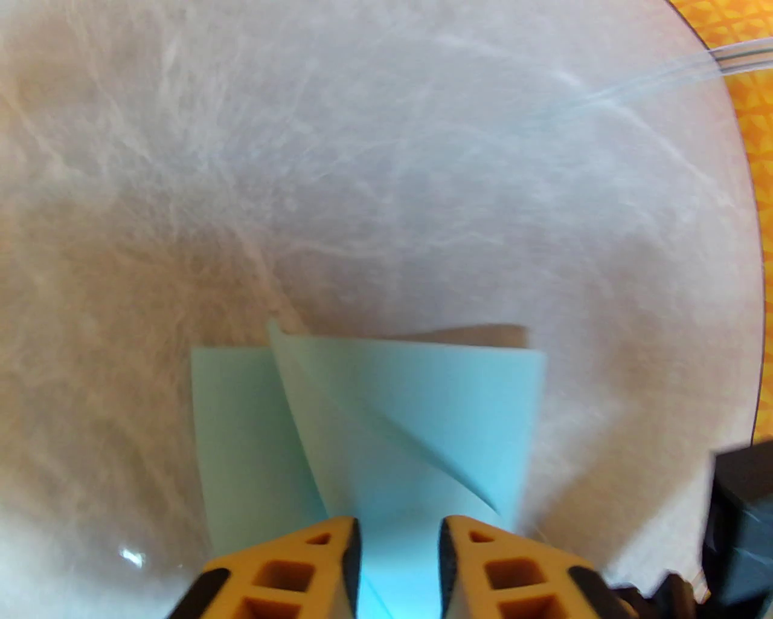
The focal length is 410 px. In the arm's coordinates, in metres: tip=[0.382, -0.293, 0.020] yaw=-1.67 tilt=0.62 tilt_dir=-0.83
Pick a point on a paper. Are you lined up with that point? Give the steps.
Paper: pixel (398, 544)
Going straight down, the gripper lands at: (351, 497)
Error right in the image ≈ 0.015 m
Error up in the image ≈ -0.020 m
Image right, in the arm's axes = (cos(yaw), sin(yaw)) = (cos(-1.67), sin(-1.67)) = (-0.099, -0.995)
Image up, in the arm's axes = (-sin(yaw), cos(yaw)) = (0.995, -0.099)
Move = error right * image right + error up * image up = 0.015 * (-0.099, -0.995) + (-0.020) * (0.995, -0.099) = (-0.021, -0.013) m
Target = tip + move = (0.382, -0.293) + (-0.021, -0.013) = (0.361, -0.306) m
Distance to move = sqrt((-0.021)^2 + (-0.013)^2) = 0.025 m
Lined up (within 0.02 m)? 0.025 >= 0.02, so no
